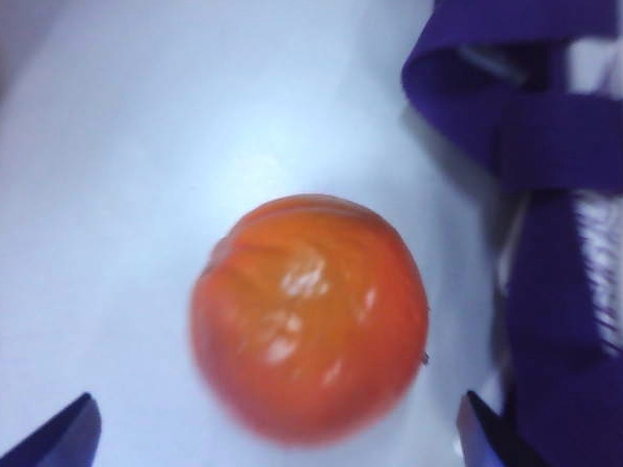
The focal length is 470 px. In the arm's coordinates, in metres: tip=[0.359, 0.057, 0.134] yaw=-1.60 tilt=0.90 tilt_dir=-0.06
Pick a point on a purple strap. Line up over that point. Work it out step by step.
Purple strap: pixel (546, 175)
Where the gripper would land: (285, 396)
Offset right in the image: about 0.088 m
Offset up in the image: about 0.076 m
Image right, in the arm's axes = (cos(yaw), sin(yaw)) = (cos(-1.60), sin(-1.60)) = (-0.029, -1.000)
Image up, in the arm's axes = (-sin(yaw), cos(yaw)) = (1.000, -0.029)
Move = offset right * image right + offset up * image up = 0.088 * (-0.029, -1.000) + 0.076 * (1.000, -0.029) = (0.073, -0.090) m
Goal = tip + move = (0.359, 0.057) + (0.073, -0.090) = (0.432, -0.033) m
Distance to move = sqrt(0.073^2 + (-0.090)^2) = 0.116 m
Already lined up (within 0.02 m)? 0.116 >= 0.02, so no
